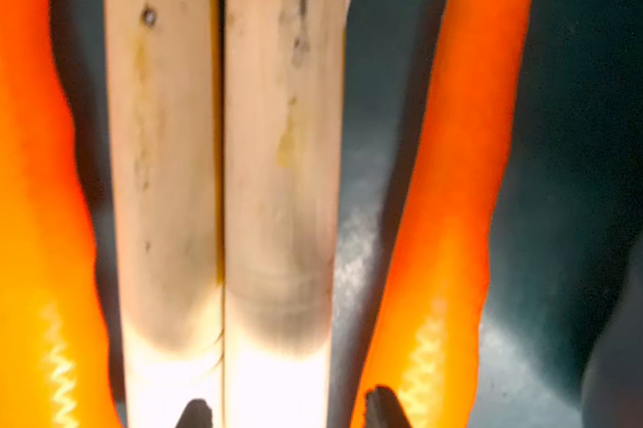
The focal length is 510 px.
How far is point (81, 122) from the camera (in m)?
0.117
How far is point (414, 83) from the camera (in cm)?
11.1
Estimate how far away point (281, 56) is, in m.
0.084
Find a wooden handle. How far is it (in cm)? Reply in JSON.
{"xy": [162, 36], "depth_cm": 8.7}
